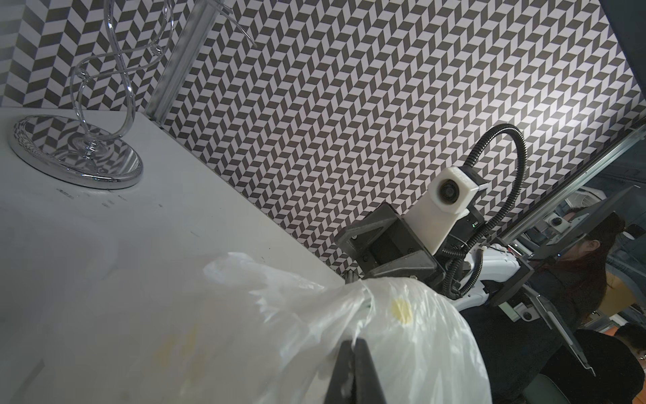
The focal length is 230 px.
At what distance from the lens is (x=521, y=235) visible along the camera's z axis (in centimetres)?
64.8

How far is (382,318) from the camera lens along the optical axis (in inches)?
4.11

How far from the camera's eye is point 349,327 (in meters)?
0.10

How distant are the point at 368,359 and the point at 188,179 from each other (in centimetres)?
58.8

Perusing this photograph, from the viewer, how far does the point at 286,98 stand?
1.955 ft

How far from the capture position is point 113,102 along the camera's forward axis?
1.677ft

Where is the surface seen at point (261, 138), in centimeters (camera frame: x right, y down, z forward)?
(-21.6, -19.7, 63.8)

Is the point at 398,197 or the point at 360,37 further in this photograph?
the point at 398,197

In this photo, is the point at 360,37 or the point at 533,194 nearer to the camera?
the point at 360,37

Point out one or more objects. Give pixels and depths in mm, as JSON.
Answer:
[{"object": "plastic bag", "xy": [419, 332], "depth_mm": 106}]

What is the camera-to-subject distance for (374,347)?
0.312 ft

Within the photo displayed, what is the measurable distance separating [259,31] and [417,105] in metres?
0.43

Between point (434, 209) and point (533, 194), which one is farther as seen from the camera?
point (533, 194)

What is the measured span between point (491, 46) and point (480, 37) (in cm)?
3.3

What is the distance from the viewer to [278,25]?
1.769ft

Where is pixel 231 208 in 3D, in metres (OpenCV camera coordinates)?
(-0.265, -0.011, 0.564)

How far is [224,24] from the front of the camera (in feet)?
1.79

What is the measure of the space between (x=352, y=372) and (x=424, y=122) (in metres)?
0.64
